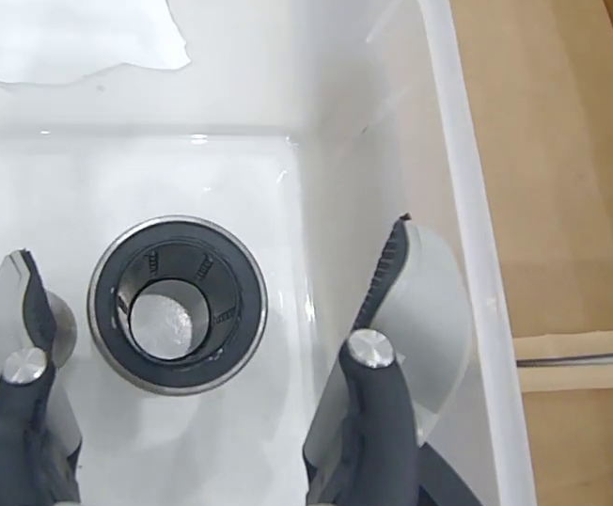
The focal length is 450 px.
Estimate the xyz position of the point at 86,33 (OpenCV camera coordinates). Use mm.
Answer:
(-74, -74, 138)

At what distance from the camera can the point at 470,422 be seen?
0.398 feet

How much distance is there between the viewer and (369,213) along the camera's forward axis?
0.561 ft

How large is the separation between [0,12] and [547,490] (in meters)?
0.294

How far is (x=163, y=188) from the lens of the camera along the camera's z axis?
0.657ft

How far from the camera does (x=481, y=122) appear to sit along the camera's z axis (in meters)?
0.260

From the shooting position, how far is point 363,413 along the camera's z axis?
0.081 meters

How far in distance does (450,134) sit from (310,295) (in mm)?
102

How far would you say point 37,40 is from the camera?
13.7 centimetres

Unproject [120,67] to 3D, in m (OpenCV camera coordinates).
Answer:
(-0.070, -0.070, 0.157)

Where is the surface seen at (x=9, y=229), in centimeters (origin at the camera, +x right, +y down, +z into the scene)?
(-12.9, -1.0, 17.5)

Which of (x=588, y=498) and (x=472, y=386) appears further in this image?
(x=588, y=498)

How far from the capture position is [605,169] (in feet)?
0.911

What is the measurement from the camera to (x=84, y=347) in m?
0.175

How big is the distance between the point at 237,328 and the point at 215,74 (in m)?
0.104

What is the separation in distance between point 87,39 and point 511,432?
171 millimetres

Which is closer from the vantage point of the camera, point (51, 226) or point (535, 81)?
point (51, 226)

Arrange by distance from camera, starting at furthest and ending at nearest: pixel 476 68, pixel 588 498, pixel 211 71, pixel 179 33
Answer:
1. pixel 476 68
2. pixel 588 498
3. pixel 211 71
4. pixel 179 33

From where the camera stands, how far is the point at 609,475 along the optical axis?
236 mm

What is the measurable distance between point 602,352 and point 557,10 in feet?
0.757

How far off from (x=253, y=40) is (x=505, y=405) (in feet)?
0.448

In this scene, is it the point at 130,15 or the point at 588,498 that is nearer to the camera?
the point at 130,15

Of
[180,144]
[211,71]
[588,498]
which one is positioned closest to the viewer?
[211,71]
